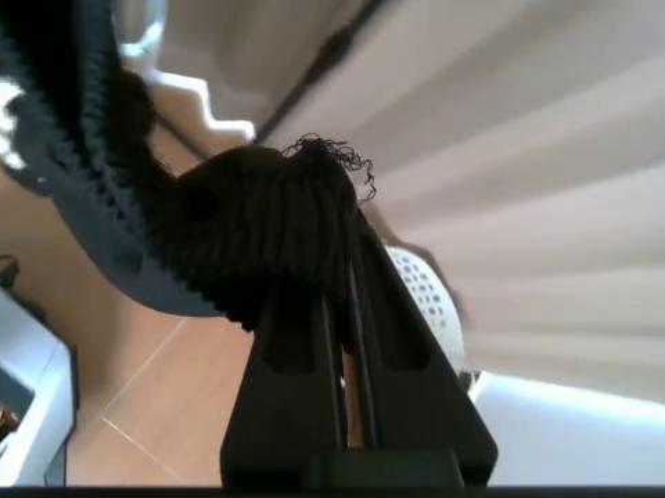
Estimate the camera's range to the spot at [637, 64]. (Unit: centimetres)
Around 55.8 centimetres
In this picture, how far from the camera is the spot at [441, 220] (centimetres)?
Around 106.7 centimetres
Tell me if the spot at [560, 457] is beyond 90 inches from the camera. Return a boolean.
False
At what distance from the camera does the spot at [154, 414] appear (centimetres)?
Around 111.9 centimetres
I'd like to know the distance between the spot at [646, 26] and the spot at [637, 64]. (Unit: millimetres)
Around 46 millimetres
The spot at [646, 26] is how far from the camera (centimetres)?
Around 52.4 centimetres
